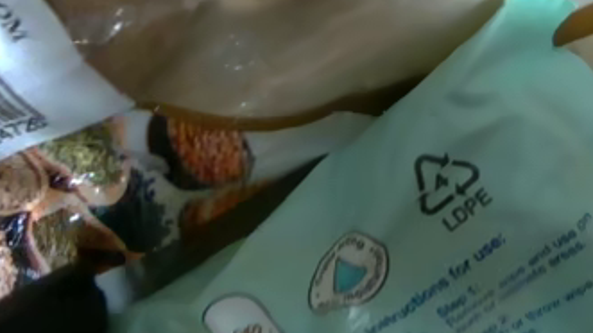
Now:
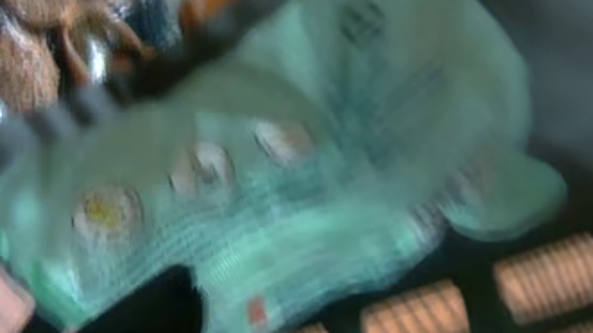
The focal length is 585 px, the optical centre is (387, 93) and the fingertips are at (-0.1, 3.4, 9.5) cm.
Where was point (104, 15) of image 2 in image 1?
[82, 214]
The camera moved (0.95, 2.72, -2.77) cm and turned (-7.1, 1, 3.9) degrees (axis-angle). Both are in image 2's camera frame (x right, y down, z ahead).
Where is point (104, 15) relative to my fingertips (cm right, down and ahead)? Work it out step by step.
Same point in image 1: (82, 214)
Lens distortion: small
With the camera's turn undone = (82, 214) rotated by (7.1, -1, -3.9) degrees = (82, 161)
Parallax in y = 161 - 15 = 146 px
Pixels from centre = 161 - 93 = 68 px
Depth = (focal length * move down - pixels from centre * move ahead) / parallax = (585 * 2.72 - 68 * (-2.77)) / 146 = (1591.2 - (-188.36)) / 146 = 1779.56 / 146 = 12.2 cm
Right of the camera = (x - centre x) * depth / focal length = (104 - 387) * 12.2 / 585 = -5.9 cm
Down from the camera = (y - centre y) * depth / focal length = (15 - 93) * 12.2 / 585 = -1.6 cm
Offset = (right, down, depth) - fingertips = (-5.9, -1.6, 12.2) - (-0.1, 3.4, 9.5) = (-5.8, -5.0, 2.7) cm
Between the fingers? no
